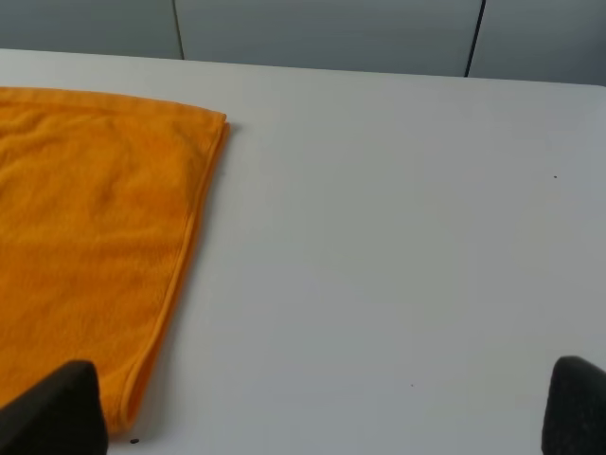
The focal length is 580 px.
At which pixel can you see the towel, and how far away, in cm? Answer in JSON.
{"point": [90, 238], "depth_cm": 45.3}
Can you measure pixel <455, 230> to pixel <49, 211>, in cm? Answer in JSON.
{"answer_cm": 33.4}
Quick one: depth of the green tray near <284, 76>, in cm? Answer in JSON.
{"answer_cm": null}
